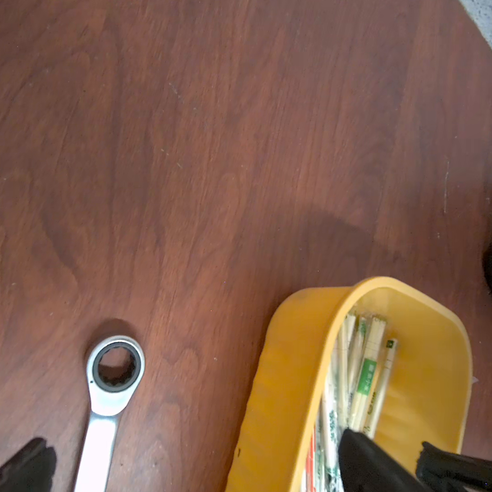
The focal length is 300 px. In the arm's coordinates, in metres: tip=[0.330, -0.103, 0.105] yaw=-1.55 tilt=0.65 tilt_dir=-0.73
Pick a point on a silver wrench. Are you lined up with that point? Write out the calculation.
Silver wrench: at (109, 394)
Going straight down, the gripper lands at: (135, 364)
Gap right in the image ≈ -0.014 m
Gap up in the image ≈ -0.013 m
Image right, in the arm's axes = (cos(yaw), sin(yaw)) = (cos(-1.55), sin(-1.55)) = (0.021, -1.000)
Image up, in the arm's axes = (-sin(yaw), cos(yaw)) = (1.000, 0.021)
Move = gap right · image right + gap up · image up = -0.014 · (0.021, -1.000) + (-0.013) · (1.000, 0.021) = (-0.013, 0.014) m
New position = tip + move = (0.330, -0.103) + (-0.013, 0.014) = (0.317, -0.089) m
Distance to move = √((-0.013)² + 0.014²) = 0.019 m
Lined up (within 0.02 m)? 0.019 < 0.02, so yes
